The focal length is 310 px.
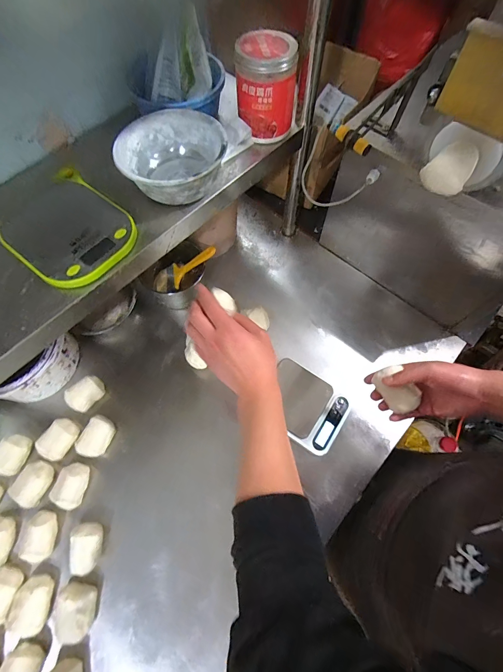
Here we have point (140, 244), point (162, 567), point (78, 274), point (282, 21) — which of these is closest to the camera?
point (78, 274)

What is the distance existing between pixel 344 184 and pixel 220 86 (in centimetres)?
29.0

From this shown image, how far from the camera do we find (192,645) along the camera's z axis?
511mm

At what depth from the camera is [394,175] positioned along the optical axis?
0.56m

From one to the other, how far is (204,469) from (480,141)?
68.3 centimetres

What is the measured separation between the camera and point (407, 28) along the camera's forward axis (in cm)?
79.1

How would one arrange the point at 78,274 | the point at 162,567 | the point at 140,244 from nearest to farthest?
the point at 78,274 < the point at 140,244 < the point at 162,567

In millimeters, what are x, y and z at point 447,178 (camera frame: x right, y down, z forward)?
(254, -204, 404)

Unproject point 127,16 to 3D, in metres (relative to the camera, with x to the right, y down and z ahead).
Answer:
(-0.176, -0.454, 0.442)

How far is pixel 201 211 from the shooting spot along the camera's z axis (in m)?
0.54

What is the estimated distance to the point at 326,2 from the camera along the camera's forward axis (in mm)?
408

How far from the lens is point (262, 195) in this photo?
2.896ft

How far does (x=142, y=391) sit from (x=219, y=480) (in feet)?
0.80

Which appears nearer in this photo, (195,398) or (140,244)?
(140,244)

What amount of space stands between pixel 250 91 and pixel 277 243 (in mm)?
384

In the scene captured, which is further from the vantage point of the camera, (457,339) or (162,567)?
(457,339)

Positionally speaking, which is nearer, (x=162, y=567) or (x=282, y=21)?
(x=162, y=567)

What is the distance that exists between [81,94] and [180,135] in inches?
7.13

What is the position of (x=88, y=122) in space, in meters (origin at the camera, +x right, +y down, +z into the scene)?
(-0.289, -0.379, 0.552)

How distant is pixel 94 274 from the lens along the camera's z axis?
17.31 inches

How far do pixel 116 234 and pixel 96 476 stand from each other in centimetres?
46.9

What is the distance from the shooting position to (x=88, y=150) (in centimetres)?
57.7

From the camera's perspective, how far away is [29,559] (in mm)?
533
